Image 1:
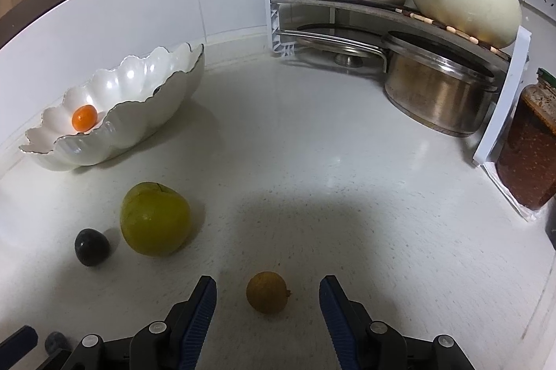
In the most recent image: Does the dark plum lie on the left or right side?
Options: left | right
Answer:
left
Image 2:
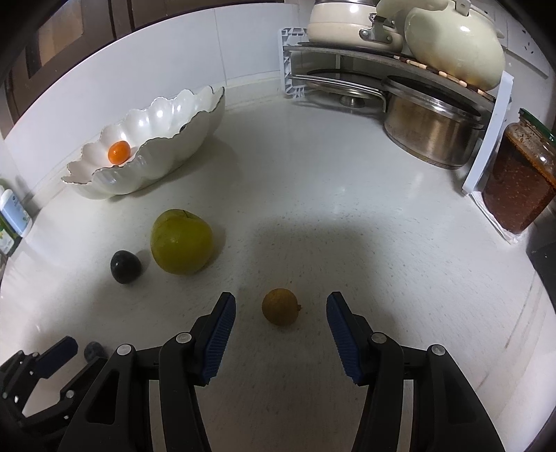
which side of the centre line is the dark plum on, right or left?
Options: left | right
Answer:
left
